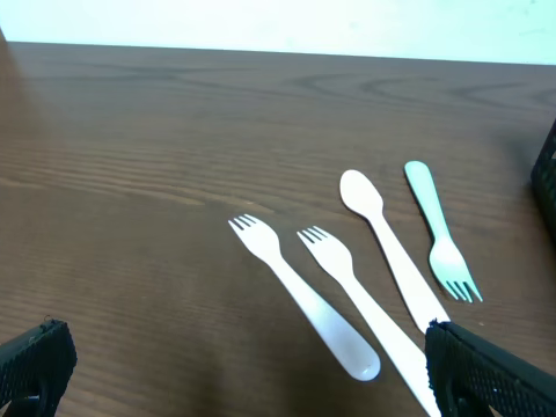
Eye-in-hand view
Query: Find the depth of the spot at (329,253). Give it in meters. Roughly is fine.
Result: 0.29 meters
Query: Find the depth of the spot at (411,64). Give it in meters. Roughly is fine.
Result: 0.55 meters
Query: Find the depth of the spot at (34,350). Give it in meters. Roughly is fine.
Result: 0.08 meters
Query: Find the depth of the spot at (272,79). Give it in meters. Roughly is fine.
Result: 0.51 meters
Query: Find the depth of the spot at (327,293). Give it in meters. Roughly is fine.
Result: 0.27 meters
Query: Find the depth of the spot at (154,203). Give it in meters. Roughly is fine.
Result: 0.33 meters
